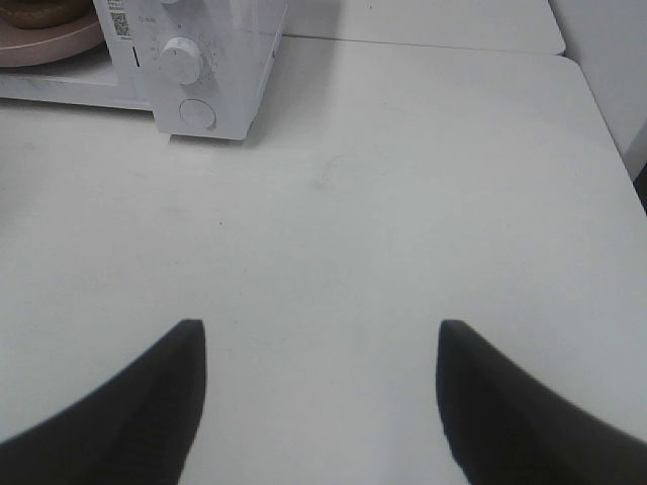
What distance is there between pixel 287,82 and pixel 377,445 (centimeters)? Number only.
Answer:
43.9
how far is it the bare white table located at 404,202 to pixel 302,162
[centimeters] Number only.
Answer:
11.6
What distance separates pixel 302,162 from the camera (centimeters)? Number only.
Answer:
52.9
I'd like the distance from the camera to pixel 277,456. [centimeters] Number only.
Answer:
33.5
Which of the bare white table located at 404,202 and pixel 377,445 is at the greater distance from the camera?
Answer:
bare white table located at 404,202
From the camera, how far is pixel 211,153 (centimeters)? Number only.
Answer:
53.5
Say which is more distant from the camera: pixel 292,400 or pixel 287,82.
Answer:
pixel 287,82
